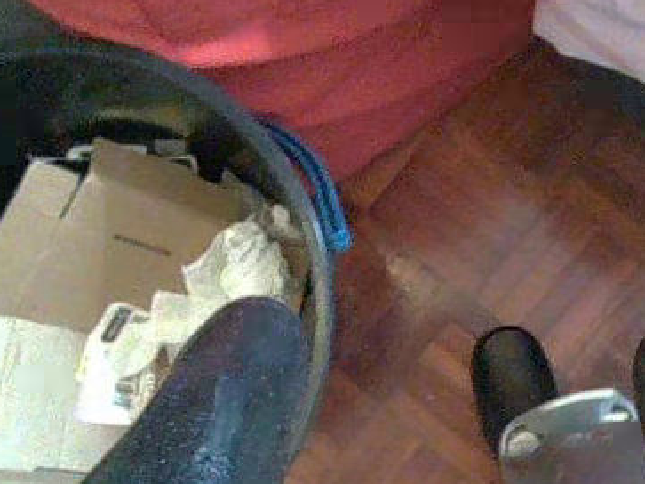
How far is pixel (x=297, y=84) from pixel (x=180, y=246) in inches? 5.3 inches
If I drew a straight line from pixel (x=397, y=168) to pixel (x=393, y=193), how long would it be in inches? 0.9 inches
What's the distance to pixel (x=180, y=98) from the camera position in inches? 17.5 inches
